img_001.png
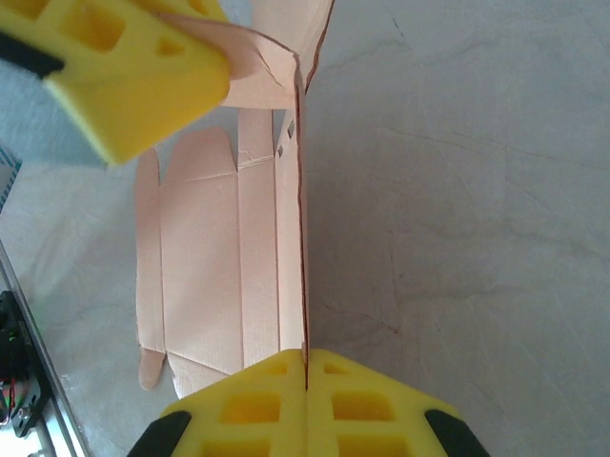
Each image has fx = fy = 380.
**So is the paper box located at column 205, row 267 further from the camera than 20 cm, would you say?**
Yes.

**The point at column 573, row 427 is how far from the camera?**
16.2 cm.

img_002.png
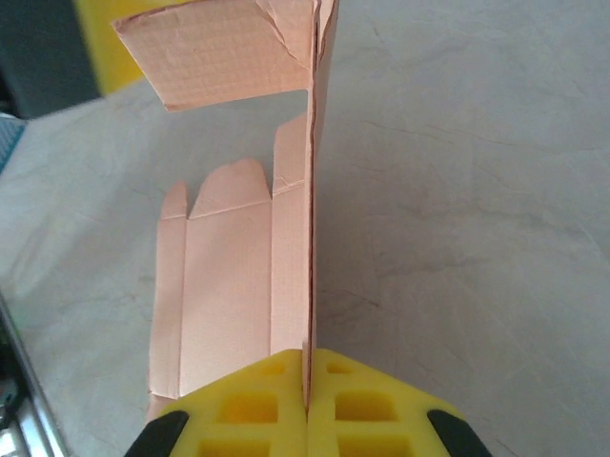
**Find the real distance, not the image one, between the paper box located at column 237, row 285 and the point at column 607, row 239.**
21.6 cm.

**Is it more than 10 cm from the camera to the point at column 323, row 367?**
No.

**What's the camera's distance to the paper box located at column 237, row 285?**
27.0 cm.

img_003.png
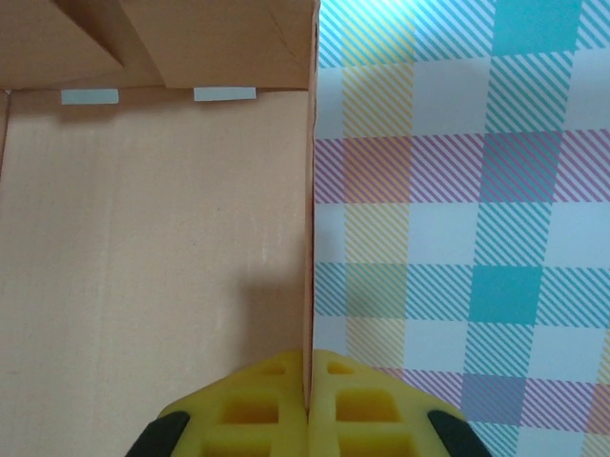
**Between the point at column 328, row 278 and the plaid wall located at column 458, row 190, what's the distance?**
21.5 cm.

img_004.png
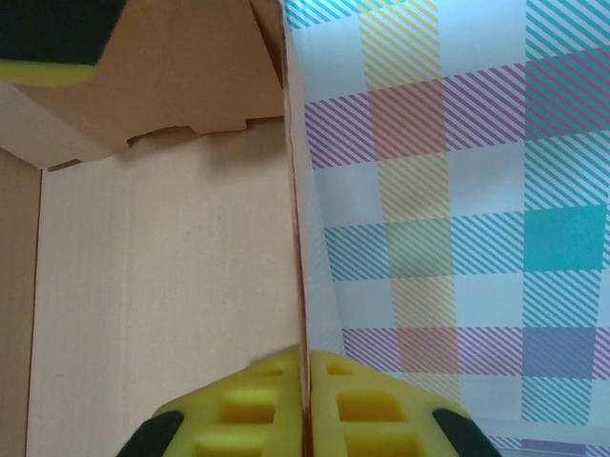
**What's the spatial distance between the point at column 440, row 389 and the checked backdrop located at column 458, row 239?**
26.6 cm.

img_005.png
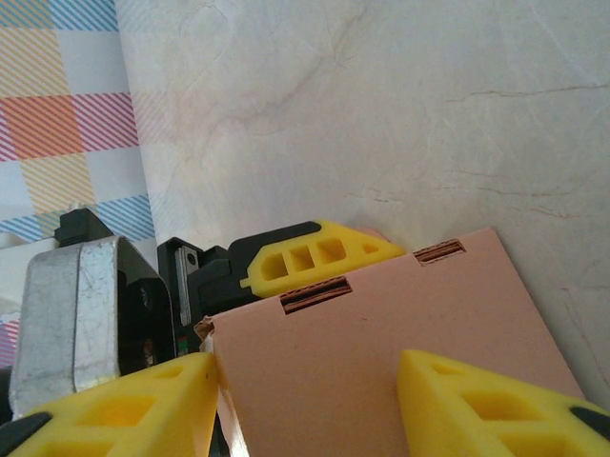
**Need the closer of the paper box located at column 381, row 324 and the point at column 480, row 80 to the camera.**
The paper box located at column 381, row 324.

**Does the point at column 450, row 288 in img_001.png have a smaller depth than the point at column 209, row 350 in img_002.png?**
Yes.

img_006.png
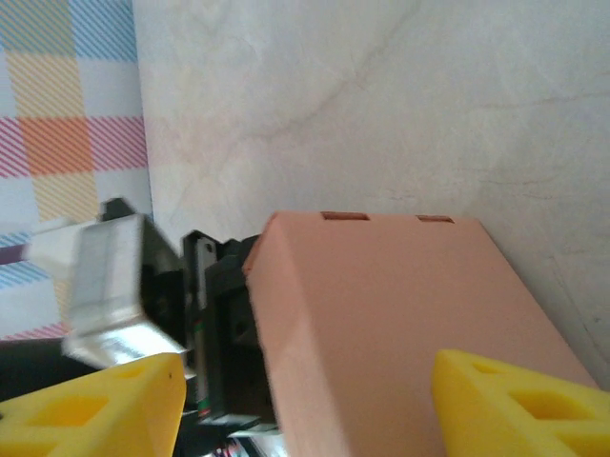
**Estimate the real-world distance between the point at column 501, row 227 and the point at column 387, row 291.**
7.6 cm.

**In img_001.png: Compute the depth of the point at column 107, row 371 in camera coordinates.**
36.0 cm.

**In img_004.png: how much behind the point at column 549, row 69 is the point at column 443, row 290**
12.8 cm.

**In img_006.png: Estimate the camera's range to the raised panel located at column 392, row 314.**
11.5 cm.

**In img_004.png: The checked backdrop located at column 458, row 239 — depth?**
50.2 cm.

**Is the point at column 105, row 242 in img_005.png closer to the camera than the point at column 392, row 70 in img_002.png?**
Yes.

